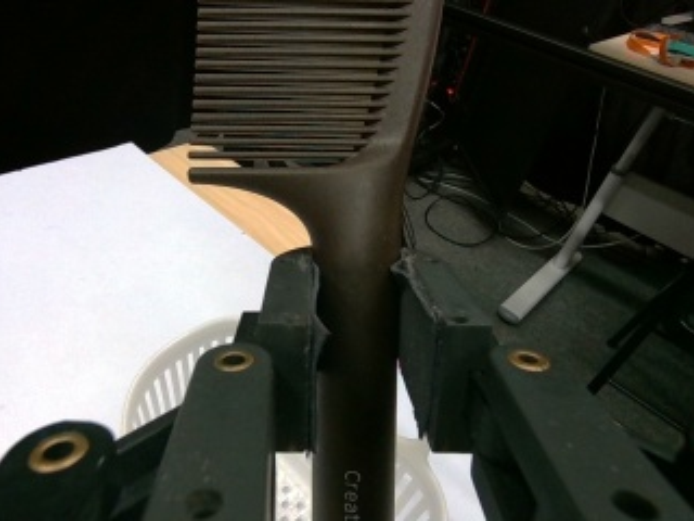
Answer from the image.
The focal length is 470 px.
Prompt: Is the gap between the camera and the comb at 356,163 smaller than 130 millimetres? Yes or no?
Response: Yes

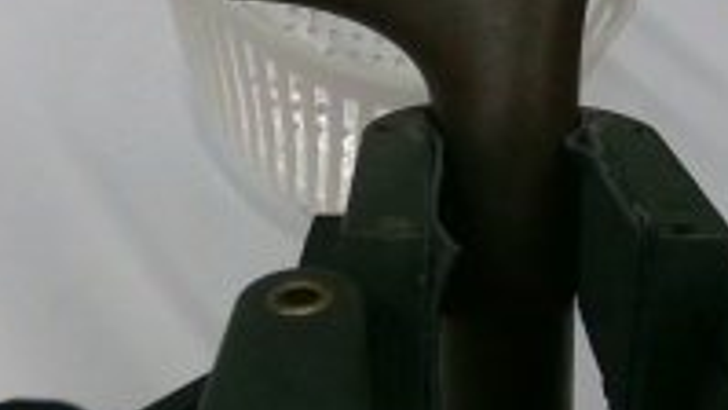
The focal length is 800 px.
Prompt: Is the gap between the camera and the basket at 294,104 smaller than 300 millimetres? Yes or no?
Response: Yes

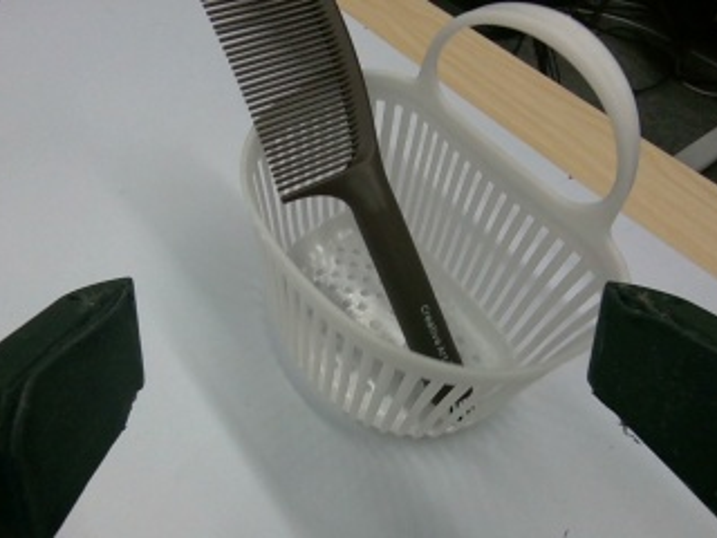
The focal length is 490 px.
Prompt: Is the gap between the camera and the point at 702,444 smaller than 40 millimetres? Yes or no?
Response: No

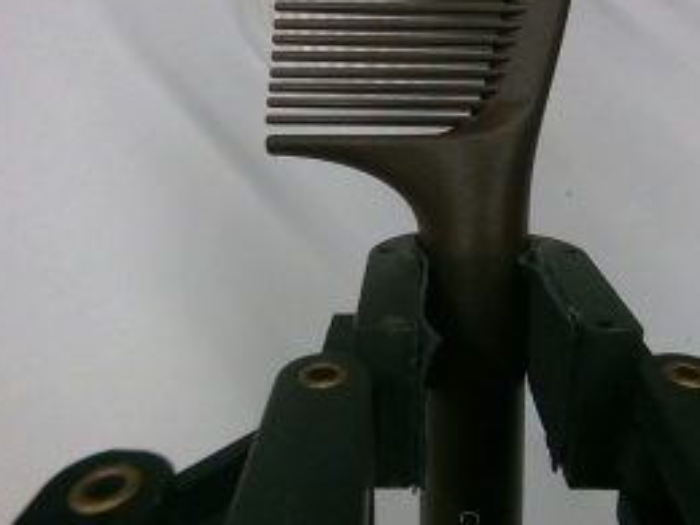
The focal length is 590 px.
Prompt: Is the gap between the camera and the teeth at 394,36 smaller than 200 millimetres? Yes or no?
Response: Yes

